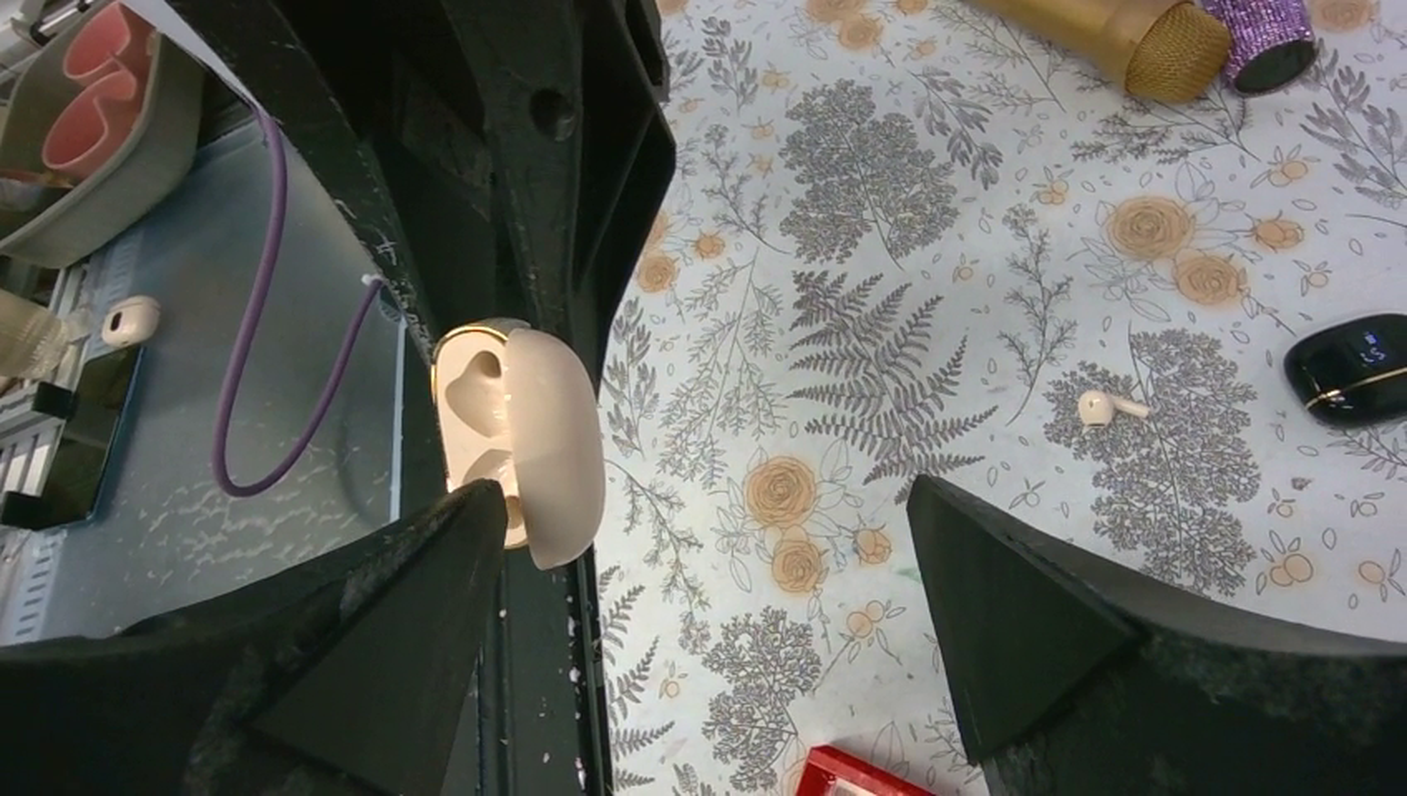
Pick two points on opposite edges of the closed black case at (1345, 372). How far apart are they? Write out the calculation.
Actual size ~ 4.5 cm
Edges: (1345, 324), (1345, 428)
Size in pixels = 428 - 324 = 104 px
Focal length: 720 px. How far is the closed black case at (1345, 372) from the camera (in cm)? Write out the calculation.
Depth = focal length * actual size / size in pixels = 720 * 4.5 / 104 = 31.2 cm
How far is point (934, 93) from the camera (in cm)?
45.2
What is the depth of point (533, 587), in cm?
41.8
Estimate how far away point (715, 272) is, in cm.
45.8
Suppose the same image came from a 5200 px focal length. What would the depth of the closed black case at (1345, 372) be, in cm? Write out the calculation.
Depth = focal length * actual size / size in pixels = 5200 * 4.5 / 104 = 225.0 cm
